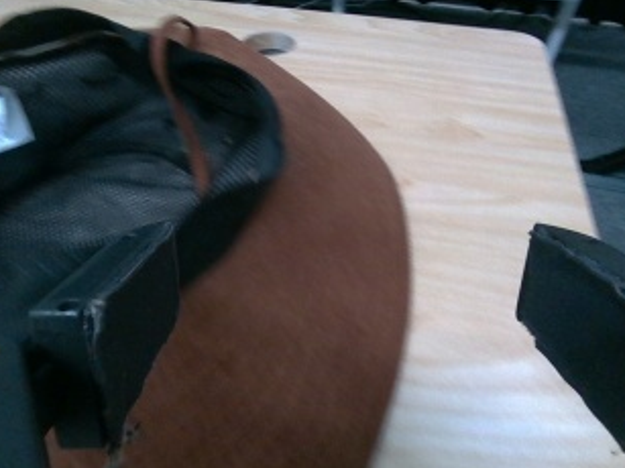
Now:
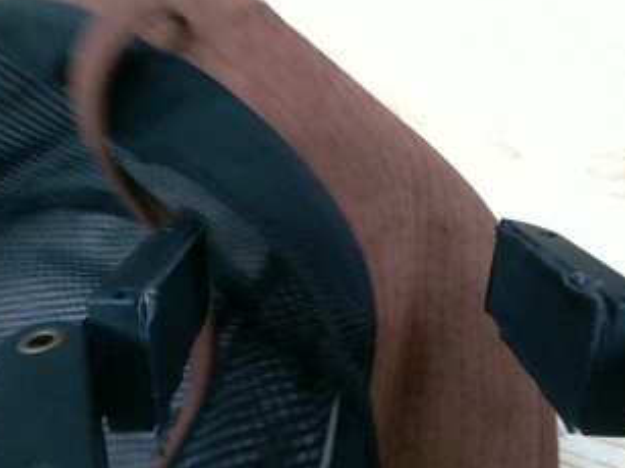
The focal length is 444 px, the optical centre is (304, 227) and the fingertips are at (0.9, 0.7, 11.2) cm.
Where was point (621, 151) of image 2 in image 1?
[446, 120]
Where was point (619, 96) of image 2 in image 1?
[443, 97]
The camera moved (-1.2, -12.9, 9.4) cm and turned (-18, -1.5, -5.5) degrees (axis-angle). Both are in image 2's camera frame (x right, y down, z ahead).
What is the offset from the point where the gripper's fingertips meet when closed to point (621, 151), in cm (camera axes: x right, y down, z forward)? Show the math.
In image 1: (446, 120)
Lens distortion: small
With the camera's turn undone = (446, 120) rotated by (18, 1.5, 5.5) degrees = (498, -29)
Parallax in y = -29 - 151 = -180 px
Pixels from centre = -29 - 227 = -256 px
Depth = (focal length * move down - pixels from centre * move ahead) / parallax = (444 * (-12.9) - (-256) * 9.4) / (-180) = (-5727.6 - (-2406.4)) / (-180) = -3321.2 / (-180) = 18.5 cm
Right of the camera ~ 13.4 cm
Down from the camera ~ -3.2 cm
From the fingertips = (right, down, depth) - fingertips = (13.4, -3.2, 18.5) - (0.9, 0.7, 11.2) = (12.5, -3.9, 7.3) cm
Between the fingers? no
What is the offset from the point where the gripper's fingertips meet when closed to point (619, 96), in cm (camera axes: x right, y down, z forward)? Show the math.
In image 1: (443, 97)
Lens distortion: small
With the camera's turn undone = (443, 97) rotated by (18, 1.5, 5.5) degrees = (500, -60)
Parallax in y = -60 - 96 = -156 px
Pixels from centre = -60 - 227 = -287 px
Depth = (focal length * move down - pixels from centre * move ahead) / parallax = (444 * (-12.9) - (-287) * 9.4) / (-156) = (-5727.6 - (-2697.8)) / (-156) = -3029.8 / (-156) = 19.4 cm
Right of the camera ~ 13.9 cm
Down from the camera ~ -5.8 cm
From the fingertips = (right, down, depth) - fingertips = (13.9, -5.8, 19.4) - (0.9, 0.7, 11.2) = (13.0, -6.5, 8.2) cm
Between the fingers? no
